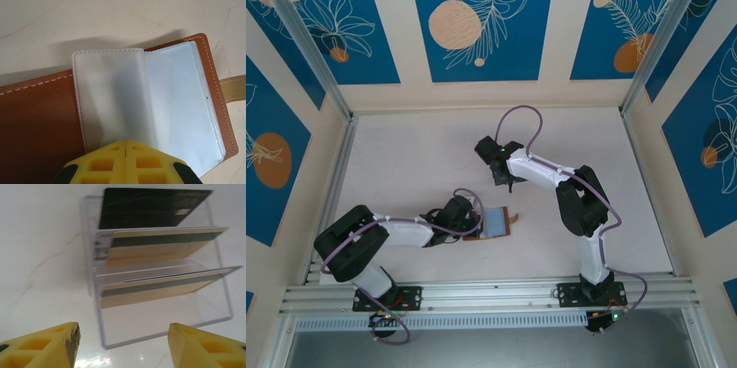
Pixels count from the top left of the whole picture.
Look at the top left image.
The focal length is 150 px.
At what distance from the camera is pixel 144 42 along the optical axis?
11.0cm

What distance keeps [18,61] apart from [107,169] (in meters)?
0.067

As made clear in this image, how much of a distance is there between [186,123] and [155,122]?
0.027 m

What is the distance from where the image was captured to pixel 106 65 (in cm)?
8.3

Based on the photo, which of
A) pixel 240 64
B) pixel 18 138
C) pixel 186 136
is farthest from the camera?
pixel 240 64

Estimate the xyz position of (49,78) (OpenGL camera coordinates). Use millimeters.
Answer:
(-36, 6, -74)

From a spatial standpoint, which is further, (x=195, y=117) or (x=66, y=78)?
(x=195, y=117)

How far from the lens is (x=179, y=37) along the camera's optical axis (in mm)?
129

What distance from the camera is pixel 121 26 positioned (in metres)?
0.101

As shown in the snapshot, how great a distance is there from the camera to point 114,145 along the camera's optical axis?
0.082 m

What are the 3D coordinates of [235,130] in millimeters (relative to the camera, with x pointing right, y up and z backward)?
(121, -42, -162)

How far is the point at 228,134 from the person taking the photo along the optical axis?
0.120m

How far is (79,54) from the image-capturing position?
3.17 inches

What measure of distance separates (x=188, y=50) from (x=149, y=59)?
3.4 centimetres

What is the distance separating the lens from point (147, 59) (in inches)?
3.79

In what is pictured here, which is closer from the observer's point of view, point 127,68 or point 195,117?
point 127,68

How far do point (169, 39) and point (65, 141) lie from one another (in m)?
0.106
